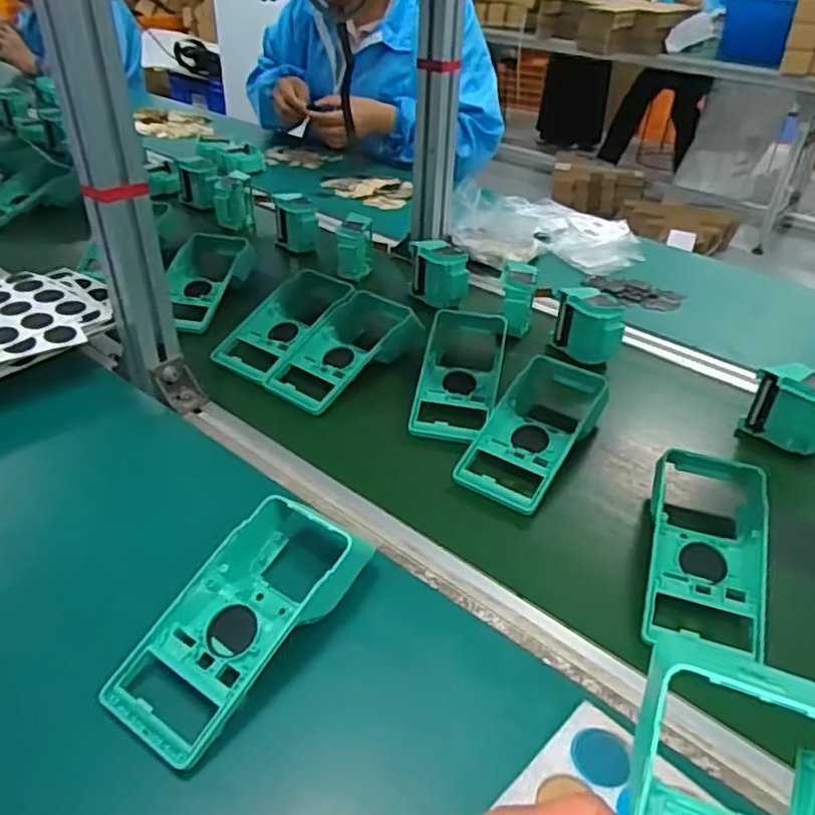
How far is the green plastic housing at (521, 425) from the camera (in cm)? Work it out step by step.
Opposite edges: (579, 366), (486, 498)
Real size ≈ 15.3 cm
Size in pixels = √((579 - 486)² + (498 - 366)²) = 161 px
Focal length ≈ 670 px
Distance = focal length × real size / size in pixels = 670 × 15.3 / 161 = 63.7 cm
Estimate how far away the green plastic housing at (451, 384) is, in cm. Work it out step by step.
Opposite edges: (473, 312), (445, 441)
Real size ≈ 14.0 cm
Size in pixels = √((473 - 445)² + (441 - 312)²) = 132 px
Distance = focal length × real size / size in pixels = 670 × 14.0 / 132 = 71.1 cm
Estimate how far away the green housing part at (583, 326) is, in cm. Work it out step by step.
Opposite edges: (587, 286), (587, 366)
Real size ≈ 9.2 cm
Size in pixels = 366 - 286 = 80 px
Distance = focal length × real size / size in pixels = 670 × 9.2 / 80 = 77.0 cm
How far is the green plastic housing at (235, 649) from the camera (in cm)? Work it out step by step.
Opposite edges: (327, 518), (134, 735)
Real size ≈ 19.5 cm
Size in pixels = √((327 - 134)² + (735 - 518)²) = 290 px
Distance = focal length × real size / size in pixels = 670 × 19.5 / 290 = 45.1 cm
